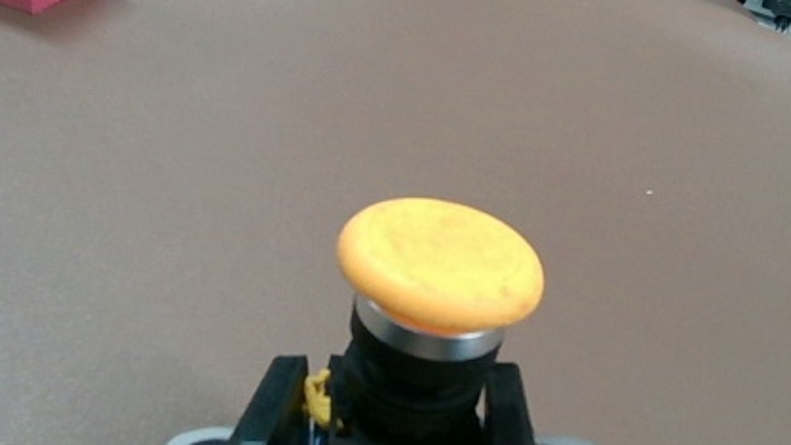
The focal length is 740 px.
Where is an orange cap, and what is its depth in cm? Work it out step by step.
Location: (440, 259)
Edges: (336, 245), (542, 290)
Size in the image = √((542 - 336)² + (290 - 245)²) = 211 px
Real size ≈ 3.7 cm
Depth = focal length · real size / size in the image = 740 · 3.7 / 211 = 13.0 cm
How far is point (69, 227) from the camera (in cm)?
25.5
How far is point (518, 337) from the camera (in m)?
0.26
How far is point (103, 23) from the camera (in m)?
0.38
